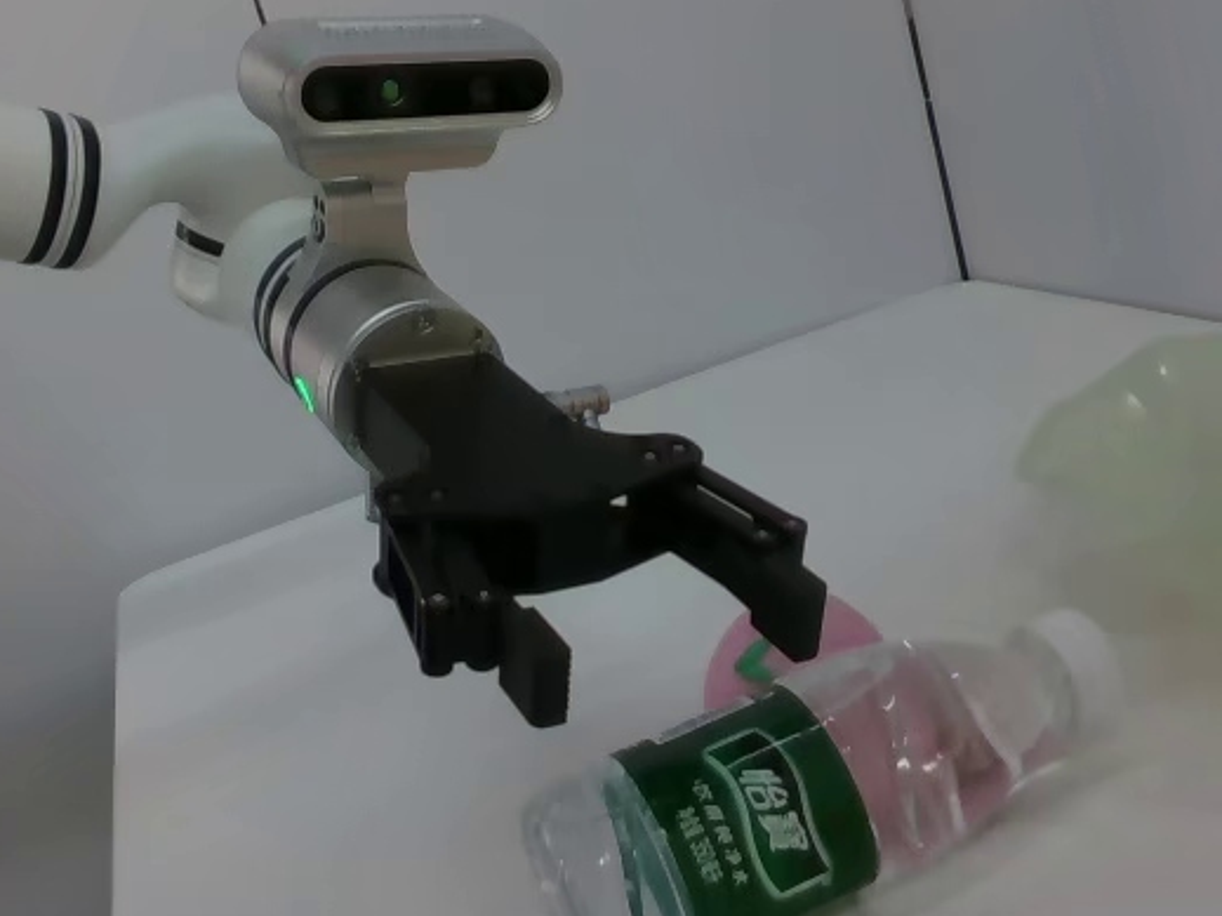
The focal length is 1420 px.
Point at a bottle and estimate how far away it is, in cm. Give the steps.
Location: (789, 799)
Edges: (786, 677), (875, 882)
Apparent span = √((875 − 786)² + (882 − 677)²) = 223 px
Actual span ≈ 6.2 cm
Distance = focal length × actual span ÷ apparent span = 1420 × 6.2 ÷ 223 = 39.5 cm
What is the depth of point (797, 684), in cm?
42.2
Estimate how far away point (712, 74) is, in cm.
91.0
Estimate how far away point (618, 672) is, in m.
0.585
